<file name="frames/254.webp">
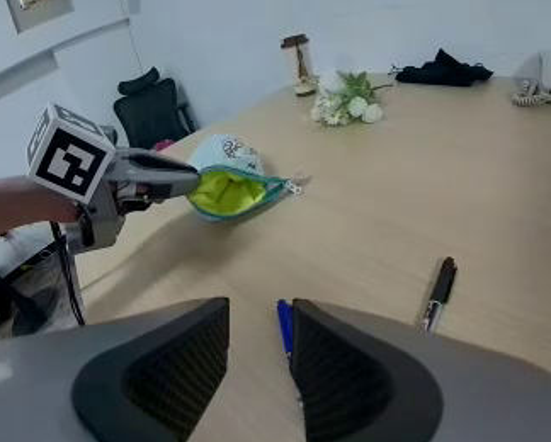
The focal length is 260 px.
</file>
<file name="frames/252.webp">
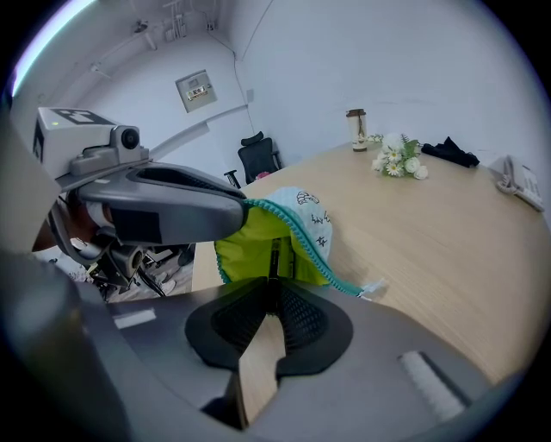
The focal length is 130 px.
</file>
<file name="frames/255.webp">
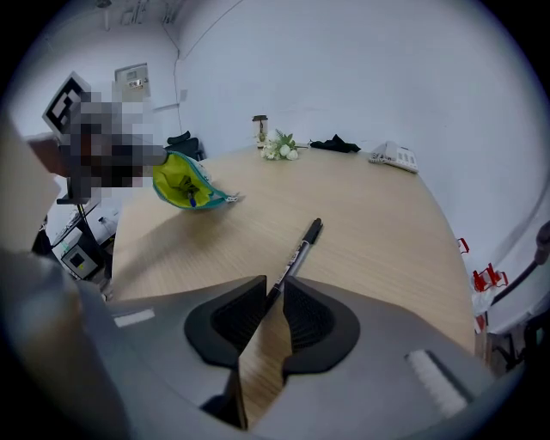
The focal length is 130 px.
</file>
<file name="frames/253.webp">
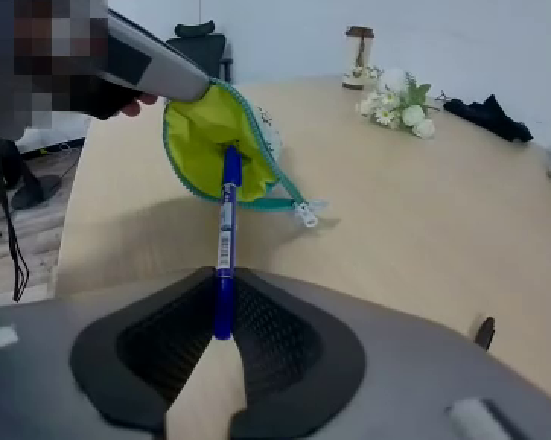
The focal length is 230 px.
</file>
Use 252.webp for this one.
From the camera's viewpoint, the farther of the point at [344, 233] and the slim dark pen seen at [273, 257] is the point at [344, 233].
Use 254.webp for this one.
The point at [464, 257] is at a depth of 22.4 centimetres.
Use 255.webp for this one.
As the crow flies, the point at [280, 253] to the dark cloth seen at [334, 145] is 69.4 centimetres.
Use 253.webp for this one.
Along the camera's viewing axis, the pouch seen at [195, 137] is 15.6 centimetres out.
